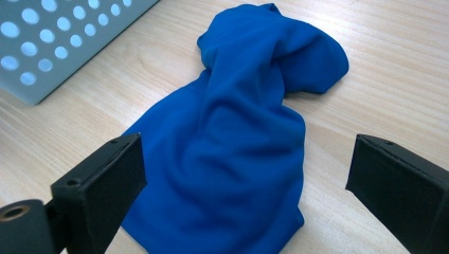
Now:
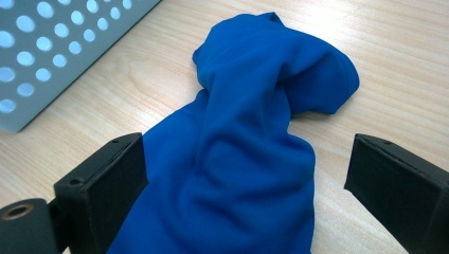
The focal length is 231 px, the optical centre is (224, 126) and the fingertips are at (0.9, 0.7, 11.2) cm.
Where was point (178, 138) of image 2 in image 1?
[182, 108]
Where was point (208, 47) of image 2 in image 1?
[211, 31]
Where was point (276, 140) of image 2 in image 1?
[271, 109]
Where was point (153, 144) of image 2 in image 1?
[158, 114]
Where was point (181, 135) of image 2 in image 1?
[185, 106]
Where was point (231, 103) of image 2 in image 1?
[231, 75]
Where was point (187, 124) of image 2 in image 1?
[191, 97]
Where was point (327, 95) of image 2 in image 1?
[318, 75]
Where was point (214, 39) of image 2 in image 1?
[217, 24]
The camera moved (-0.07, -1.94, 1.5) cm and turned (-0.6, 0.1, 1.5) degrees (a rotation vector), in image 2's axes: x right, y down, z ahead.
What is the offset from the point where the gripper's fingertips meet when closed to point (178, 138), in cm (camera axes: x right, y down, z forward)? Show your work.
Match in image 1: (182, 108)
Lens distortion: small
Corrected for the turn = (182, 108) rotated by (0.6, -0.1, -1.5) degrees = (181, 107)
Disparity in y = 107 − 138 = -31 px
Pixels from centre = 107 − 126 = -19 px
Depth = (focal length × move down − pixels from centre × move ahead) ÷ disparity = (231 × (-1.94) − (-19) × 1.5) ÷ (-31) = (-448.14 − (-28.5)) ÷ (-31) = -419.64 ÷ (-31) = 13.5 cm
Right of the camera = (x − centre x) × depth ÷ focal length = (178 − 224) × 13.5 ÷ 231 = -2.7 cm
Down from the camera = (y − centre y) × depth ÷ focal length = (138 − 126) × 13.5 ÷ 231 = 0.7 cm
From the fingertips = (right, down, depth) − fingertips = (-2.7, 0.7, 13.5) − (0.9, 0.7, 11.2) = (-3.6, 0.0, 2.3) cm
Between the fingers? no
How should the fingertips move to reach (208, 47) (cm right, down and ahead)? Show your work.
Match in image 1: (211, 31)
Lens distortion: small
Corrected for the turn = (211, 31) rotated by (0.6, -0.1, -1.5) degrees = (208, 29)
Disparity in y = 29 − 47 = -18 px
Pixels from centre = 29 − 126 = -97 px
Depth = (focal length × move down − pixels from centre × move ahead) ÷ disparity = (231 × (-1.94) − (-97) × 1.5) ÷ (-18) = (-448.14 − (-145.5)) ÷ (-18) = -302.64 ÷ (-18) = 16.8 cm
Right of the camera = (x − centre x) × depth ÷ focal length = (208 − 224) × 16.8 ÷ 231 = -1.2 cm
Down from the camera = (y − centre y) × depth ÷ focal length = (47 − 126) × 16.8 ÷ 231 = -5.7 cm
From the fingertips = (right, down, depth) − fingertips = (-1.2, -5.7, 16.8) − (0.9, 0.7, 11.2) = (-2.1, -6.4, 5.6) cm
Between the fingers? no
